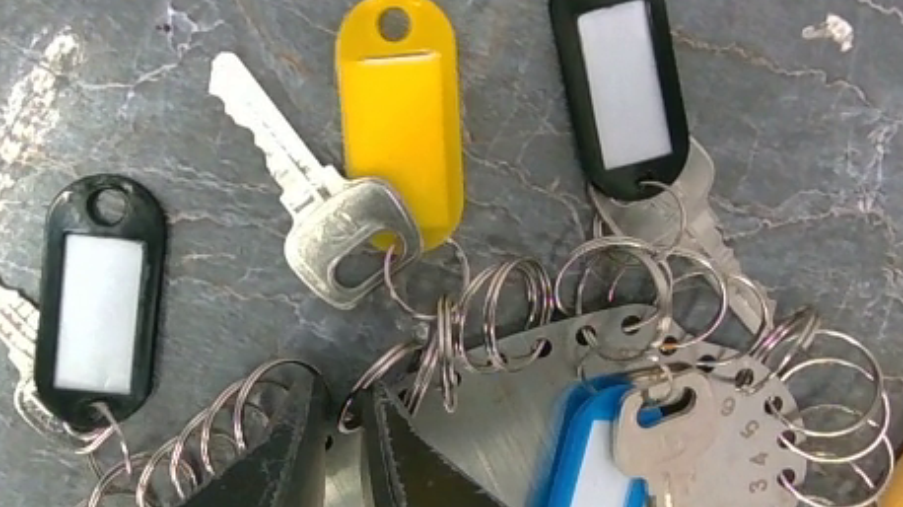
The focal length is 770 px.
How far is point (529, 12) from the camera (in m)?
0.146
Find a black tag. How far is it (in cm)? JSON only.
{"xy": [105, 206], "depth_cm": 14.4}
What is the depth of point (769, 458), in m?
0.162
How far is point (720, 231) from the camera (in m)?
0.158
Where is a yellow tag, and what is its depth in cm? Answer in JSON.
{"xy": [393, 48], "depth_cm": 14.0}
